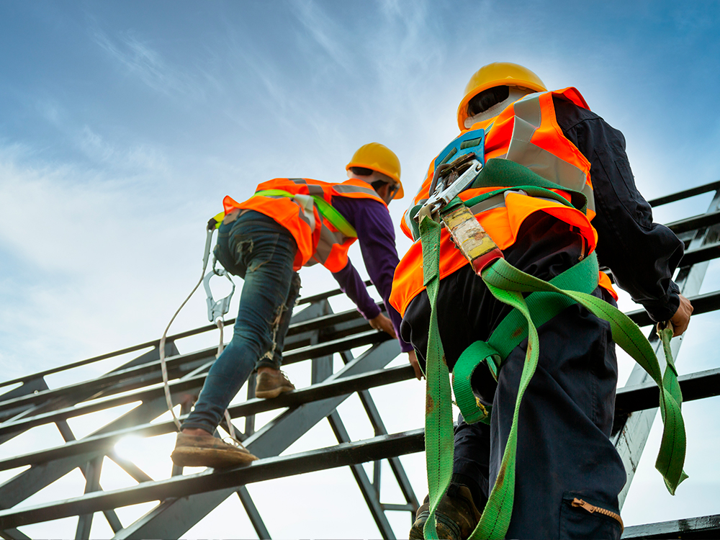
Input: Does the brown work boot at <209, 452> surpass 0.042 m in width? Write 1 for yes and 0 for no.
Output: 1
Input: The brown work boot at <209, 452>, length end to end?
Output: 0.28 m.
Input: What's the camera's distance to the brown work boot at <209, 452>?
Output: 2.98 m.
Input: Quick one: depth of the yellow hard hat at <497, 80>?
Output: 2.63 m.
